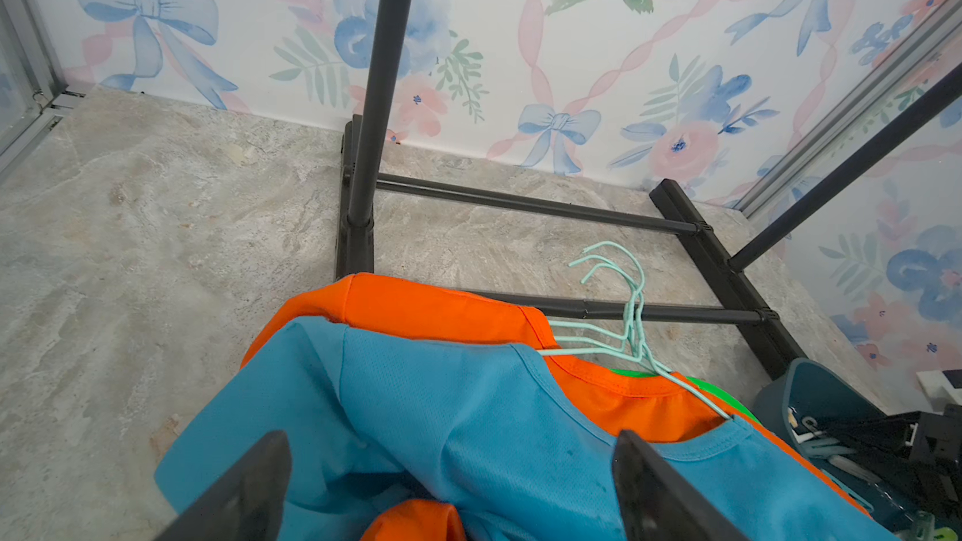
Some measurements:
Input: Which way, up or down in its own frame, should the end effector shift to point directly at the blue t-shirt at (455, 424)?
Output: down
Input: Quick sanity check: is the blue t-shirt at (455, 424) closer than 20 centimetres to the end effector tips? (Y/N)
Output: Y
